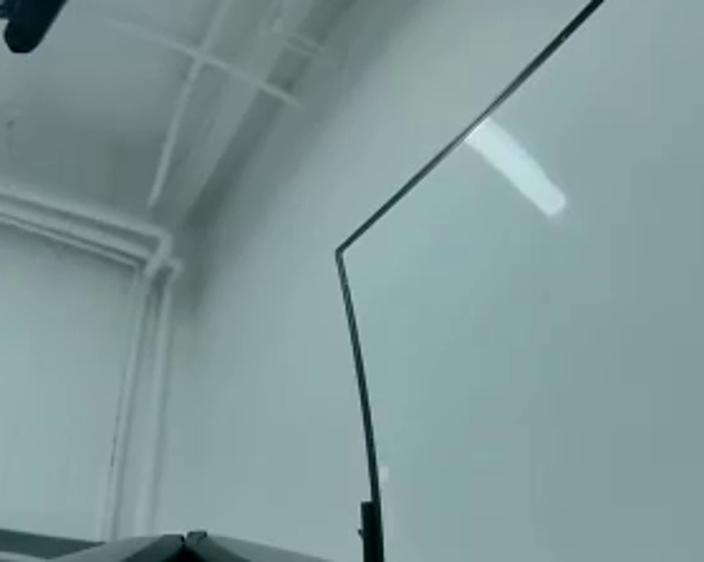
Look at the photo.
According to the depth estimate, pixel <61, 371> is 151 cm from the camera.
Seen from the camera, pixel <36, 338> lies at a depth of 150 cm.
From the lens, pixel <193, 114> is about 223 cm away.
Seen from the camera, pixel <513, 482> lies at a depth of 46 cm.
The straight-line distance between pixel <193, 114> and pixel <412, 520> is 246 cm.
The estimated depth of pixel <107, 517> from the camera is 128 cm.
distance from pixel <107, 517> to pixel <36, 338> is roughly 103 cm
